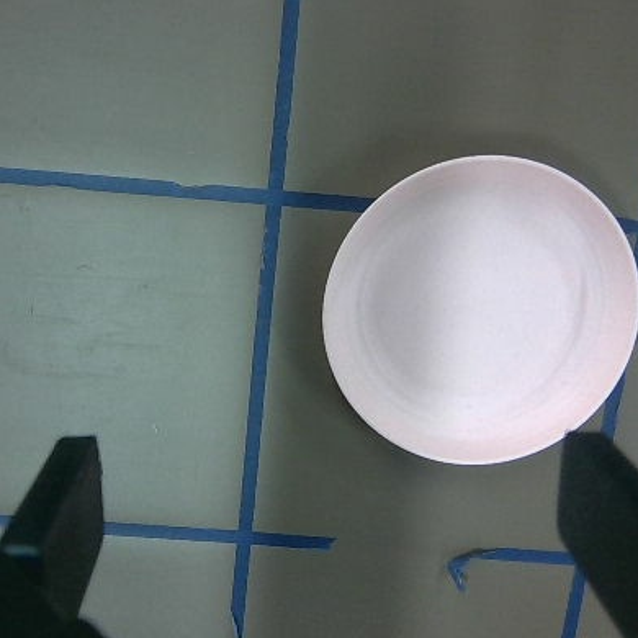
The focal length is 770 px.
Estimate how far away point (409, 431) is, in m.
0.494
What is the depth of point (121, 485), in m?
0.518
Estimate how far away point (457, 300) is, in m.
0.491
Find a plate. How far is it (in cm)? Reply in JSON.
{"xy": [483, 300], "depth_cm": 49.1}
